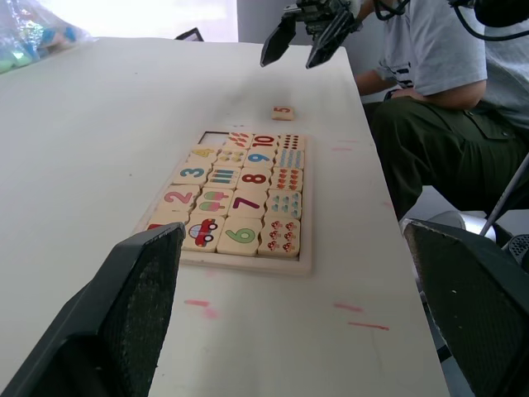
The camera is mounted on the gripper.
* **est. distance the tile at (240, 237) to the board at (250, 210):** 3cm
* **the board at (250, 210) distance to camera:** 26cm
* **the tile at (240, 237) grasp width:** 3cm
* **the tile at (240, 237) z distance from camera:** 23cm
